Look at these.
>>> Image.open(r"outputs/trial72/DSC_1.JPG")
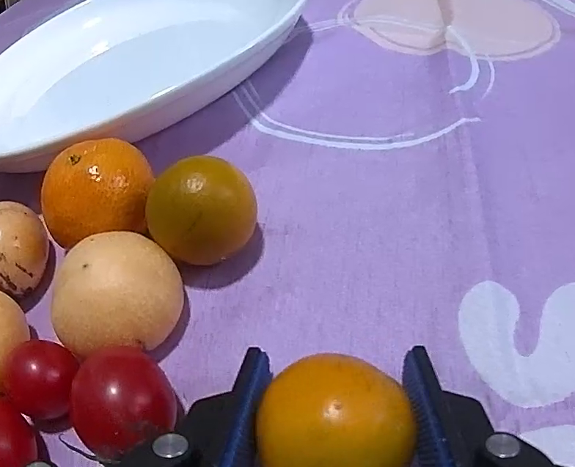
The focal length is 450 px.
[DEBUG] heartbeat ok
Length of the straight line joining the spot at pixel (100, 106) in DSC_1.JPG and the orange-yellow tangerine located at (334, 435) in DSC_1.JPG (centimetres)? 23.4 cm
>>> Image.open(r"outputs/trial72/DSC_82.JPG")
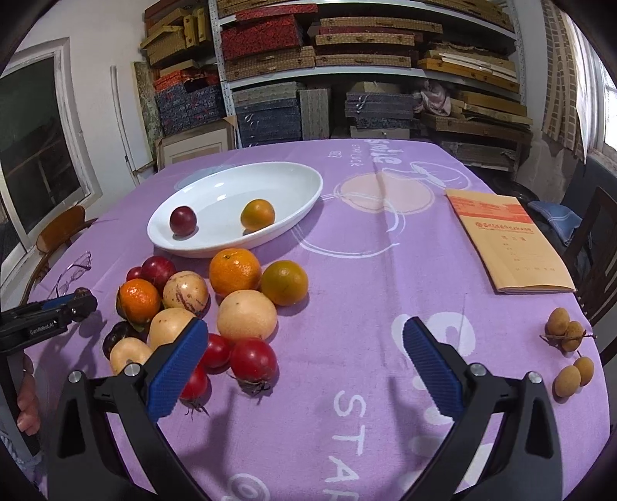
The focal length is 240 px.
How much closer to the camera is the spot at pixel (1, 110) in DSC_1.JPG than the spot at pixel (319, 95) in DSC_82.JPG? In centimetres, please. 86.7 cm
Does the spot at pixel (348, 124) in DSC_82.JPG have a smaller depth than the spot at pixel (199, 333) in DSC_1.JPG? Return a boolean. false
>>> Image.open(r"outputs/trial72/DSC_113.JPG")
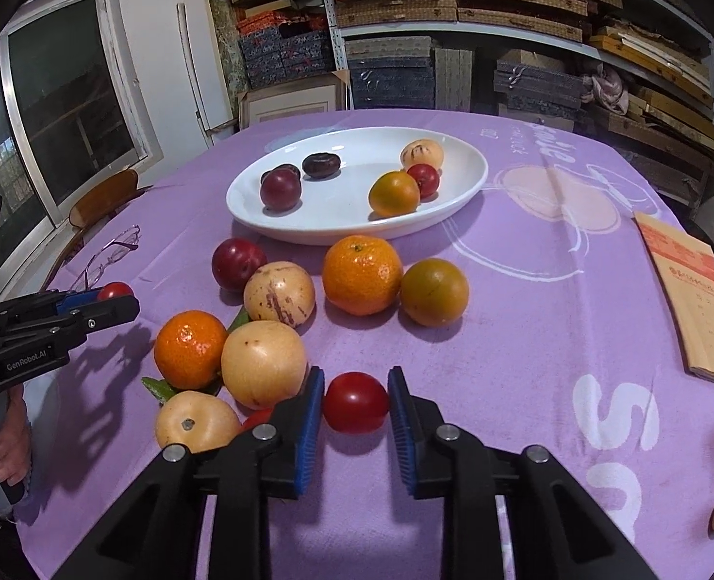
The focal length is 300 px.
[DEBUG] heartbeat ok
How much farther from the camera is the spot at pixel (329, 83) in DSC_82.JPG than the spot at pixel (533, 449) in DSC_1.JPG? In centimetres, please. 110.4 cm
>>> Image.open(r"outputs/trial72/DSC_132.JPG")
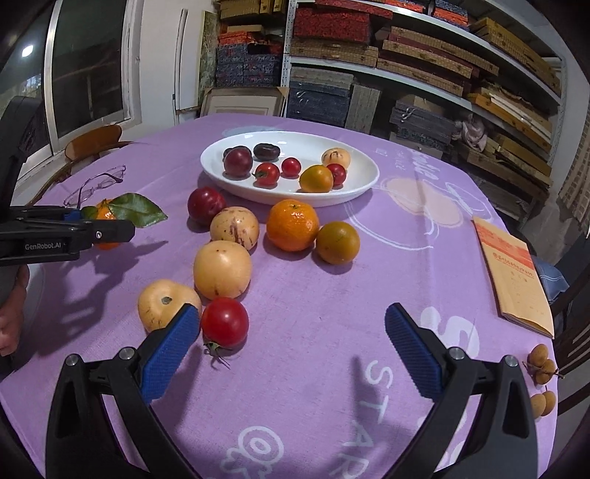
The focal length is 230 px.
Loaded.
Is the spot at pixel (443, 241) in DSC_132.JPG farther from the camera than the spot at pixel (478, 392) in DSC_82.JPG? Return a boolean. true
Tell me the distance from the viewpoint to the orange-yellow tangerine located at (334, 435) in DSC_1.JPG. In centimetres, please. 8.6 cm
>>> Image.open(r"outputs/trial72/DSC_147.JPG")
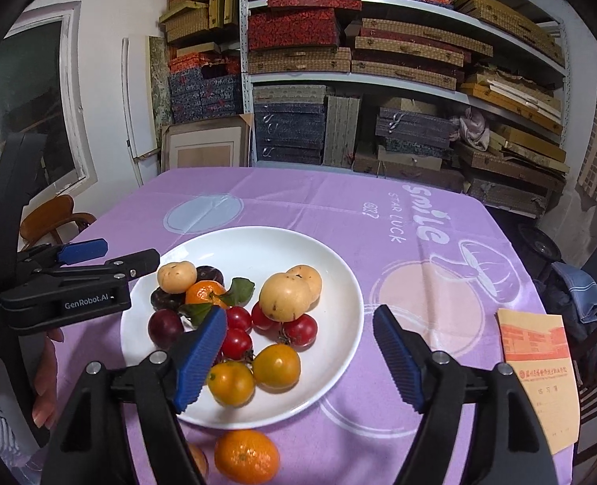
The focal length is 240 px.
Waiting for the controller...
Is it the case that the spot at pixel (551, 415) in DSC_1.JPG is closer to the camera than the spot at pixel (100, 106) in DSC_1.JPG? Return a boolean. true
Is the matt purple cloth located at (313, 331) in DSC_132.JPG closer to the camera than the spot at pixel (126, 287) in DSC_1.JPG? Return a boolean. false
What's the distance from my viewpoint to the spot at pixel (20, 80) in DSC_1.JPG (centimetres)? 30.0 cm
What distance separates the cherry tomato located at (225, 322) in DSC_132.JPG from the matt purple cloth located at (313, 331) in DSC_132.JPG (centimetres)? 6.4 cm
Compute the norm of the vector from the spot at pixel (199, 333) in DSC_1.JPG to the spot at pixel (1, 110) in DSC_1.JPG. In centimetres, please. 25.8 cm
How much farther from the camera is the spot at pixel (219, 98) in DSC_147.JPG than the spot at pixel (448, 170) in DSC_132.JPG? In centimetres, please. 71.1 cm
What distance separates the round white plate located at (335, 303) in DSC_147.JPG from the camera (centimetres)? 24.9 cm
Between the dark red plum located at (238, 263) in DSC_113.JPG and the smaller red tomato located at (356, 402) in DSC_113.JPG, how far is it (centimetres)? 13.0 cm
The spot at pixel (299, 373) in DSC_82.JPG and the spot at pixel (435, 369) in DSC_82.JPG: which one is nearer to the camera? the spot at pixel (435, 369) in DSC_82.JPG
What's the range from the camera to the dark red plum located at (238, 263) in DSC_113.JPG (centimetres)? 19.1 cm
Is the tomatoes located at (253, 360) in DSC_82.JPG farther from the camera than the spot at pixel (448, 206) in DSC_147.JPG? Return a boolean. false
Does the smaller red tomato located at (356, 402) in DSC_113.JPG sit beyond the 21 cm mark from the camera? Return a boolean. false
